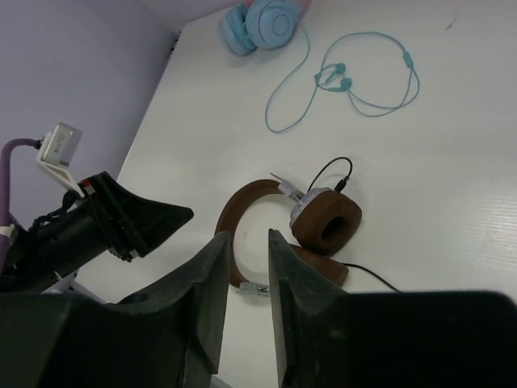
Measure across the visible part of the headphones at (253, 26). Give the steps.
Physical span ≈ 14.8 cm
Endpoints: (219, 35), (299, 16)
Apparent span = sqrt((299 - 219)^2 + (35 - 16)^2) = 82 px
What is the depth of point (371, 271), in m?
0.345
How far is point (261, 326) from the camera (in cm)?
39.5
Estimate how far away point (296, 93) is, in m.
0.511
